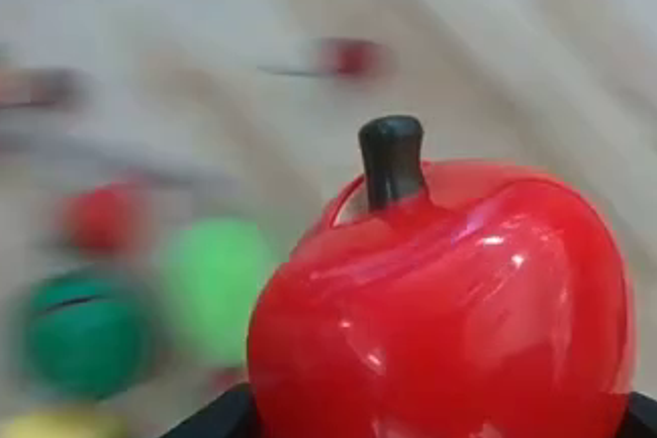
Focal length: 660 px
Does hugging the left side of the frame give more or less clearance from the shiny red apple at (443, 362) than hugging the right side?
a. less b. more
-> b
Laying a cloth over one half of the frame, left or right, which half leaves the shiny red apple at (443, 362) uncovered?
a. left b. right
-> a
